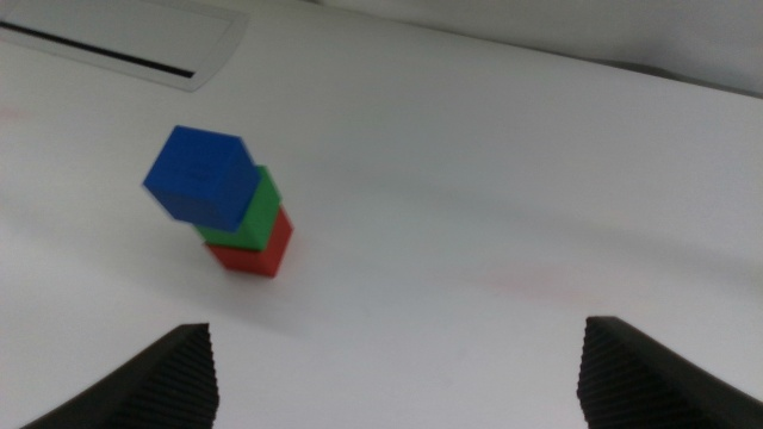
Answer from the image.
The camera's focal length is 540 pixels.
With the gripper as reference, the small solid bright-green cube seen at (250, 238) sits to the left.
From the hand's current position, the small solid royal-blue cube seen at (203, 179) is to the left.
Moving straight along its axis, the tool tip reaches the level of the small solid royal-blue cube seen at (203, 179) after 24cm.
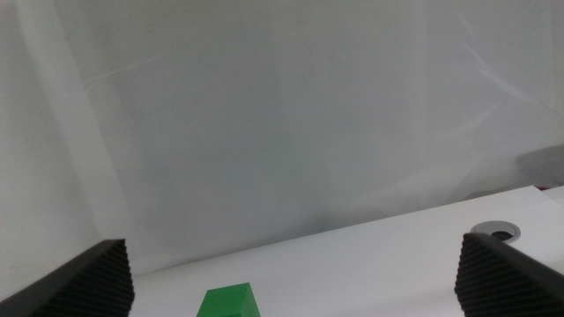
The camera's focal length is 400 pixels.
With the gripper as reference, the small solid bright-green cube sits to the left.
Moving straight along its axis, the tool tip reaches the level of the small solid bright-green cube after 24cm.
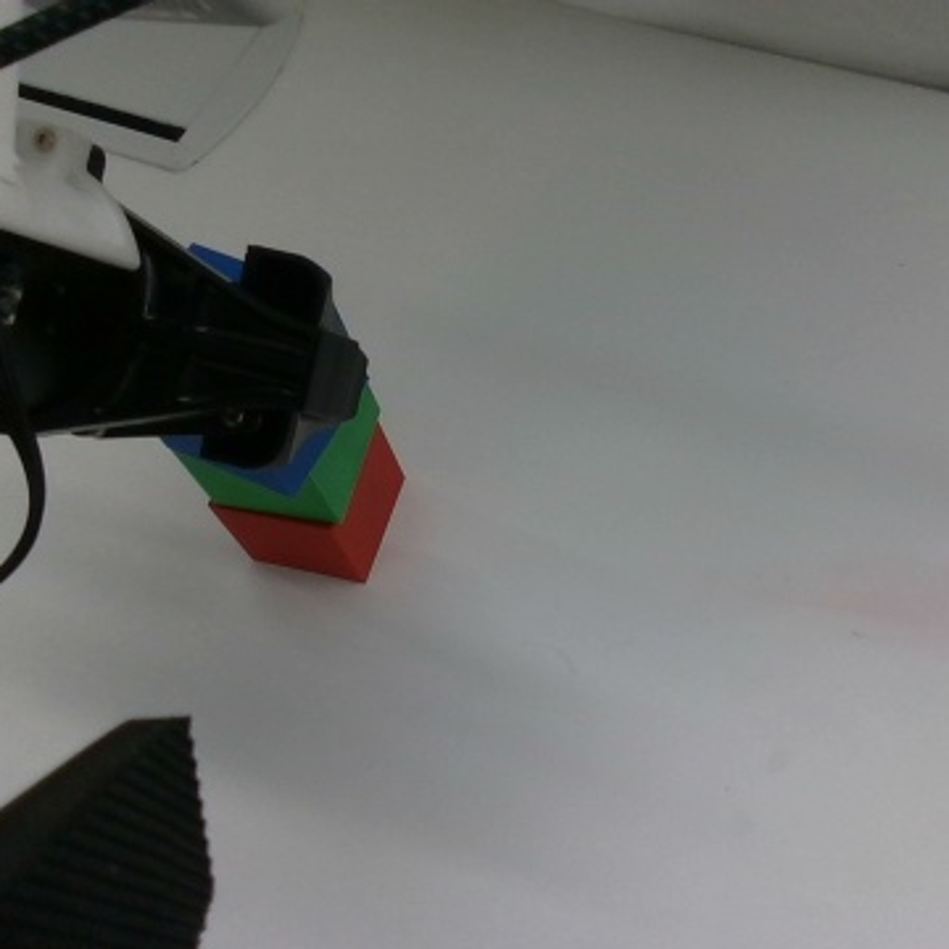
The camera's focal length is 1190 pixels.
With the gripper as reference, the small solid bright-green cube sits to the left.
Moving straight along its axis, the tool tip reaches the level of the small solid bright-green cube after 29cm.
